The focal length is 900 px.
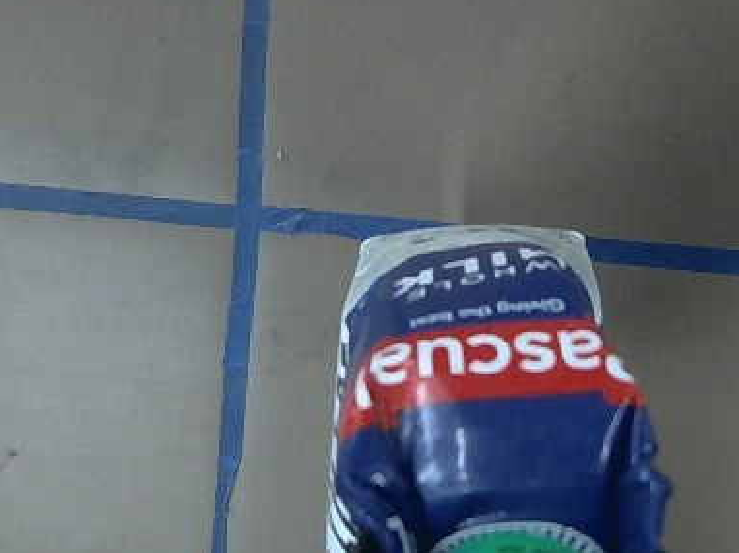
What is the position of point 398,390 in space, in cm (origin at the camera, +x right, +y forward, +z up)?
(0.5, 14.4, -1.8)

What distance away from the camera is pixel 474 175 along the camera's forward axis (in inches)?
14.01

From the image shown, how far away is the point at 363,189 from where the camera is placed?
361 millimetres

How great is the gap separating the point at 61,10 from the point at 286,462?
204mm

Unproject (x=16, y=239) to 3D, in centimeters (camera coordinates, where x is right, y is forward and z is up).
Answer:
(-14.4, 38.0, 1.5)

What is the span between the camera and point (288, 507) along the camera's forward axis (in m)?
0.389

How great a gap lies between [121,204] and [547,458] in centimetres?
27.7

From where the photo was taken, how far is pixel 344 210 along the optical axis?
36.4cm

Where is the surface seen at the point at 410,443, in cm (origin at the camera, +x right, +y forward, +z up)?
(0.6, 14.0, -2.6)

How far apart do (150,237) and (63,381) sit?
7.2 centimetres

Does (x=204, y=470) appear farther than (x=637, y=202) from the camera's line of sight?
Yes

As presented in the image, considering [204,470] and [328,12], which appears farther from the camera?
[204,470]

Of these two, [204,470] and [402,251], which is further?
[204,470]

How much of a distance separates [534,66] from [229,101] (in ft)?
0.397

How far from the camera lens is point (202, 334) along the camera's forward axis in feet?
1.244

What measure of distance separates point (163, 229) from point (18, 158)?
0.212 ft

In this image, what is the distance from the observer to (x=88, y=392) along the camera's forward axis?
38.9 centimetres

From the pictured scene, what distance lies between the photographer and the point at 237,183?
36.6cm

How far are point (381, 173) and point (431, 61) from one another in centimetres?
4.9

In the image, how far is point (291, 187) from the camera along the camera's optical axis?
364 millimetres

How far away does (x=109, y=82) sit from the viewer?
1.194ft

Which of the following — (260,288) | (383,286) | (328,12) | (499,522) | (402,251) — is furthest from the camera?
(260,288)

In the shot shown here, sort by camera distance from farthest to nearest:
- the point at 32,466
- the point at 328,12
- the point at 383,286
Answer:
the point at 32,466 → the point at 328,12 → the point at 383,286
